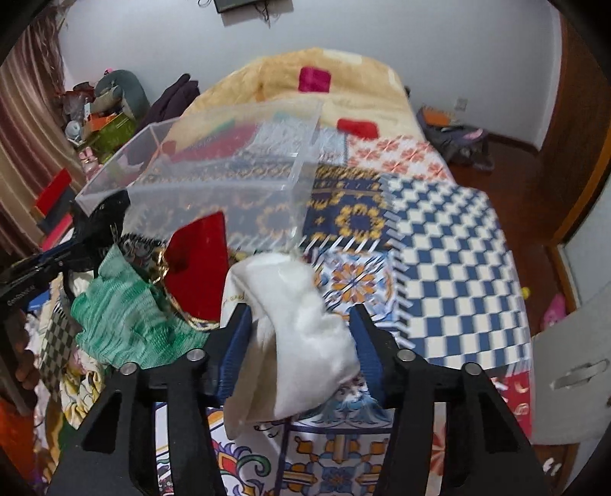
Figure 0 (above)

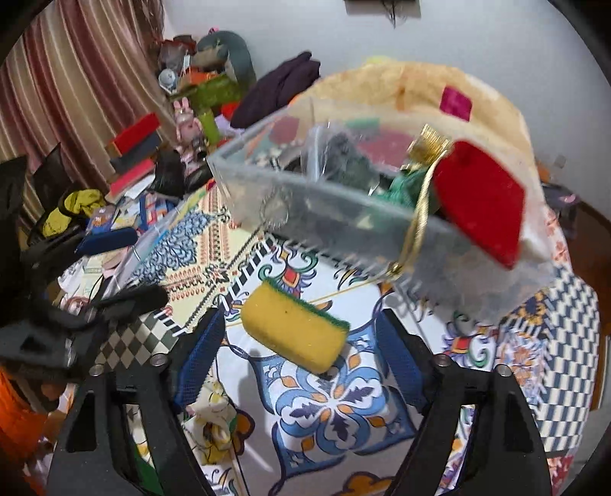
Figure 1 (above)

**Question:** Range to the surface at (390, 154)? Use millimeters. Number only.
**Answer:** 292

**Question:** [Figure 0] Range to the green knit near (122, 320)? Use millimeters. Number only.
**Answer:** 111

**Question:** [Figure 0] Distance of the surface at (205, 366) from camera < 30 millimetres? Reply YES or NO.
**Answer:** NO.

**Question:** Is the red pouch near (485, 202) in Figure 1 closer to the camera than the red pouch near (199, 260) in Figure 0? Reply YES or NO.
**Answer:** YES.

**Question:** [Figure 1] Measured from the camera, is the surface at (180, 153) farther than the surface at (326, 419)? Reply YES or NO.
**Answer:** YES.

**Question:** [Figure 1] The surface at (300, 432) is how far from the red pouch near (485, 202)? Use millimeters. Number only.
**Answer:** 170

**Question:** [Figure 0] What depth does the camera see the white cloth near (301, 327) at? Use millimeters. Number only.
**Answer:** 95

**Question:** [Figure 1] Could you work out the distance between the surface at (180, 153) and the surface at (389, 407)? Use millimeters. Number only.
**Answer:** 1189

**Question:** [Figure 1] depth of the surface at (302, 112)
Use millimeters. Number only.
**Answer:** 233

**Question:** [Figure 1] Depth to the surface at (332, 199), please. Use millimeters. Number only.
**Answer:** 133

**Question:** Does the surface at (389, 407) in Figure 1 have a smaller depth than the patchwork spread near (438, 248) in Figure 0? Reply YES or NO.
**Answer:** YES.

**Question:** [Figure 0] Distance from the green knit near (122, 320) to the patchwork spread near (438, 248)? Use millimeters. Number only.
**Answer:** 243

